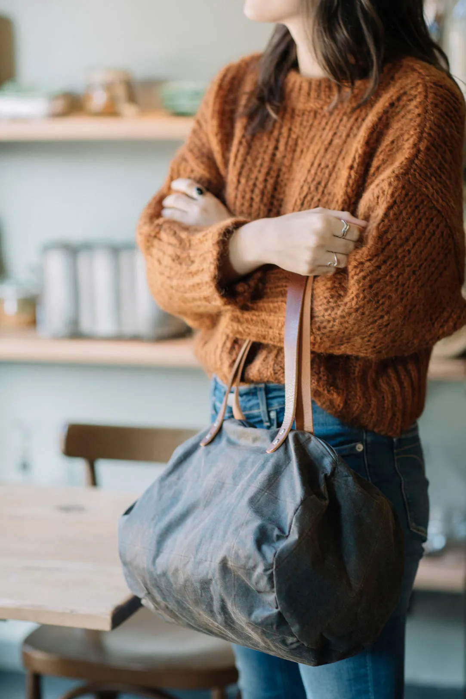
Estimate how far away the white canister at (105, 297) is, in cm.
290.2
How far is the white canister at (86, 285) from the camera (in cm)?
293.6
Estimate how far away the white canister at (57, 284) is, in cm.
294.7
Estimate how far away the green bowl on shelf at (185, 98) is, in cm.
279.3
